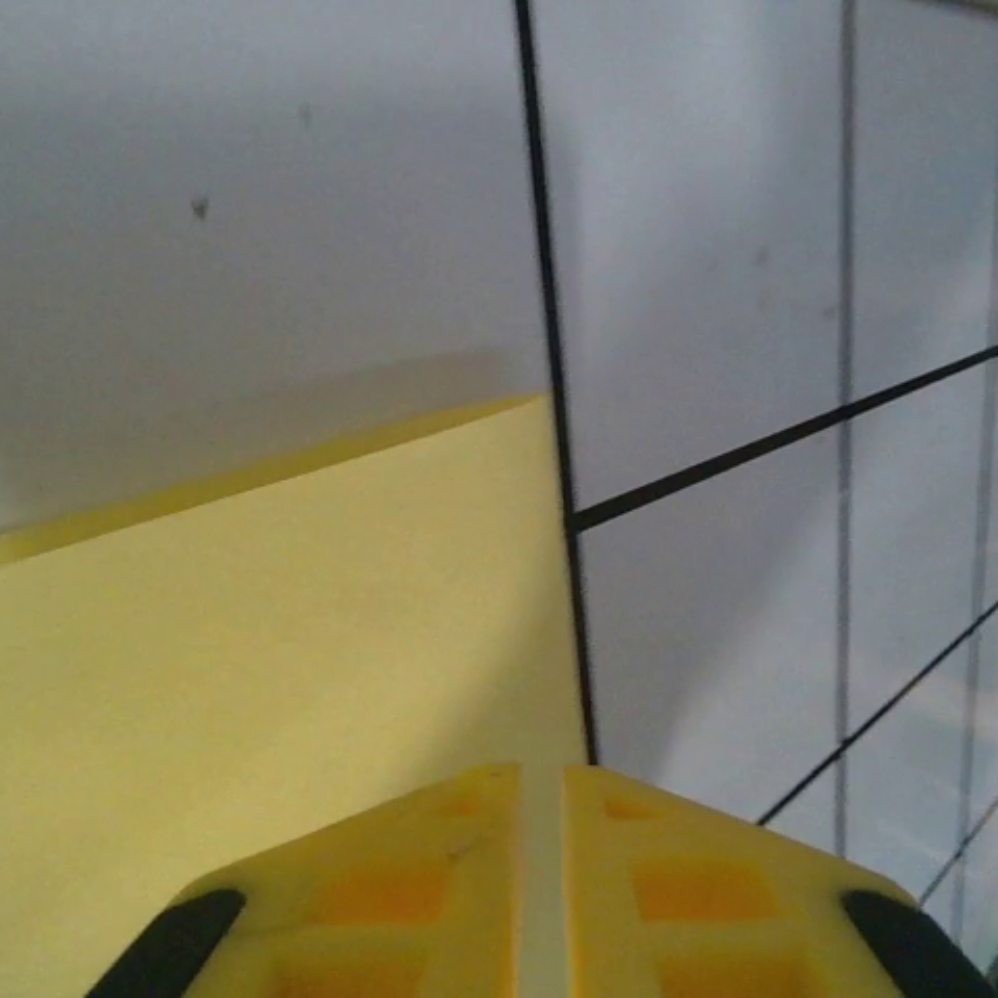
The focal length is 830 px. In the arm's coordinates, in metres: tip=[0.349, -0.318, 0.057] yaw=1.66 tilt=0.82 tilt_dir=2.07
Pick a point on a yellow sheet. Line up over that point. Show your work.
Yellow sheet: pixel (111, 712)
Spot straight below the gripper: (349, 703)
Error right in the picture: about -0.032 m
Error up in the picture: about 0.008 m
Picture right, in the arm's axes = (cos(yaw), sin(yaw)) = (cos(1.66), sin(1.66)) = (-0.089, 0.996)
Picture up, in the arm's axes = (-sin(yaw), cos(yaw)) = (-0.996, -0.089)
Move = error right * picture right + error up * picture up = -0.032 * (-0.089, 0.996) + 0.008 * (-0.996, -0.089) = (-0.005, -0.033) m
Target = tip + move = (0.349, -0.318) + (-0.005, -0.033) = (0.344, -0.351) m
Distance to move = sqrt((-0.005)^2 + (-0.033)^2) = 0.033 m
Already lined up (within 0.02 m)? 0.033 >= 0.02, so no
